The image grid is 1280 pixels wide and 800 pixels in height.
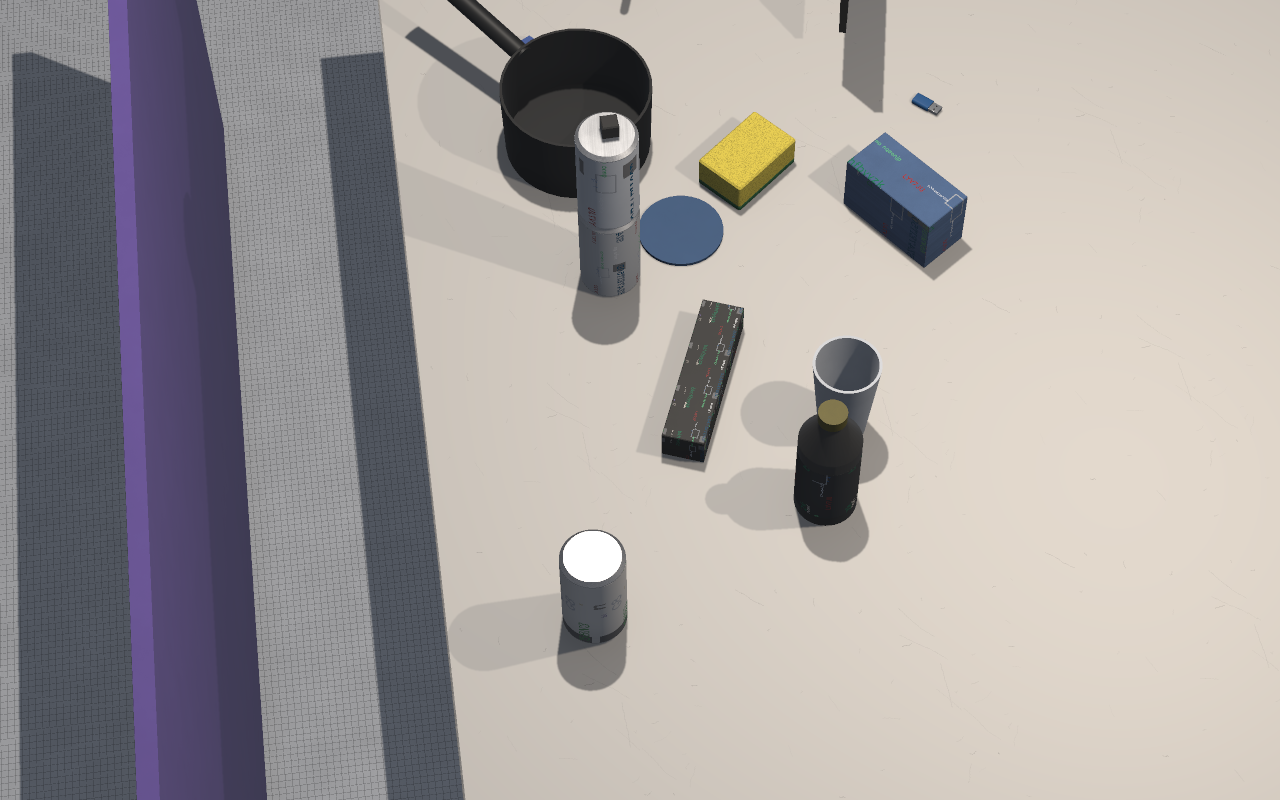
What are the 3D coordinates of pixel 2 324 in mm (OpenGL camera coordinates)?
(-907, 107, -3913)

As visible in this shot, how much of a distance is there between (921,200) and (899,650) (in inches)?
20.35

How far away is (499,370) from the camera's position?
9.690 feet

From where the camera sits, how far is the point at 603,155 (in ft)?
9.196

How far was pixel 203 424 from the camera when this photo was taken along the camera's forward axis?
323.2cm

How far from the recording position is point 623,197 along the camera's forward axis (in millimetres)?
2860

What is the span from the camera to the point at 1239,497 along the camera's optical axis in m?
2.859

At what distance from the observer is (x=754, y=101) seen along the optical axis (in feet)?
10.347

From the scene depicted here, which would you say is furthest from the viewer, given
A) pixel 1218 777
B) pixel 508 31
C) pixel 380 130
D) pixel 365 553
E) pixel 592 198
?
pixel 380 130

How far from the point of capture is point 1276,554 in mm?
2821

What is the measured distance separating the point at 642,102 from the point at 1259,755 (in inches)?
39.63

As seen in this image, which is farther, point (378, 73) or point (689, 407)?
point (378, 73)

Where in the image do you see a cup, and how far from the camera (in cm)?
[847,375], 288.1 cm

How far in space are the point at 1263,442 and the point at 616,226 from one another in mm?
718

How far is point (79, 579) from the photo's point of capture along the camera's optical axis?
145.02 inches

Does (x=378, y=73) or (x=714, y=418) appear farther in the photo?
(x=378, y=73)

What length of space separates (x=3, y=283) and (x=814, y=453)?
1639 mm

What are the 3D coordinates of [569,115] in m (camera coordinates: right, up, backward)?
(-0.080, 0.325, -3.140)
